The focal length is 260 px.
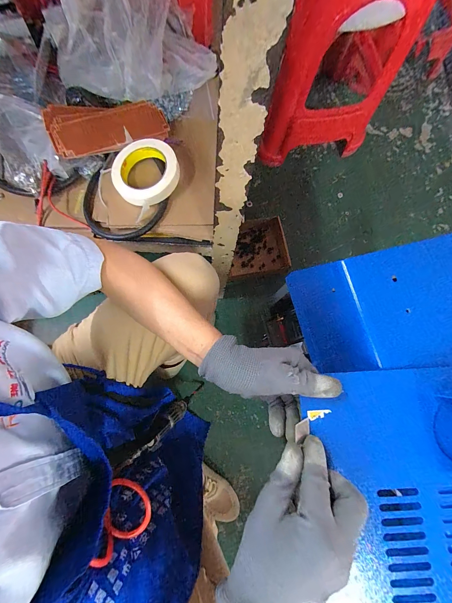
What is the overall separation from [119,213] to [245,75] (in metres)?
0.319

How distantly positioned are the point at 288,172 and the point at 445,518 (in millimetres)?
907

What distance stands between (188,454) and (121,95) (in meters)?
0.750

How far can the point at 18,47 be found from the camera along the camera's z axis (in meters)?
0.514

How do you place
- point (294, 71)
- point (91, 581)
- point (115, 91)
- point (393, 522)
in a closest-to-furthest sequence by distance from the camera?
point (393, 522)
point (91, 581)
point (115, 91)
point (294, 71)

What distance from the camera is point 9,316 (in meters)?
0.214

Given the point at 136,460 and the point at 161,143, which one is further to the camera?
the point at 136,460

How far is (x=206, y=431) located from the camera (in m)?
0.697

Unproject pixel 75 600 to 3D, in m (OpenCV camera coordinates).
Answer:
(-0.206, 0.406, 0.321)

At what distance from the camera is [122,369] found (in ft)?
1.377

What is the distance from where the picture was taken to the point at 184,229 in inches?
17.63

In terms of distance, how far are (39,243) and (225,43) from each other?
0.218 metres

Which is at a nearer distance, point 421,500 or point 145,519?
point 421,500

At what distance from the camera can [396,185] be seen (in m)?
0.945

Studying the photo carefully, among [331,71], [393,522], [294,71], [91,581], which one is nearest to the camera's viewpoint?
[393,522]

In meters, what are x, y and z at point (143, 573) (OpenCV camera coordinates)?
(-0.119, 0.391, 0.346)

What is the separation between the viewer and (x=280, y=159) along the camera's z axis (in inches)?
34.50

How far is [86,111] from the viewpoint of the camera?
440mm

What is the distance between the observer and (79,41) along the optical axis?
1.454ft

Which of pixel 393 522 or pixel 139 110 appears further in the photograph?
pixel 139 110

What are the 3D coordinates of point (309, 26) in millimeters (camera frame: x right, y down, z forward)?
(168, -567, 577)

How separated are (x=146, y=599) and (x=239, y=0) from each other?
0.610 metres

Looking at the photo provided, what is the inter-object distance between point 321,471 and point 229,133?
0.310 metres
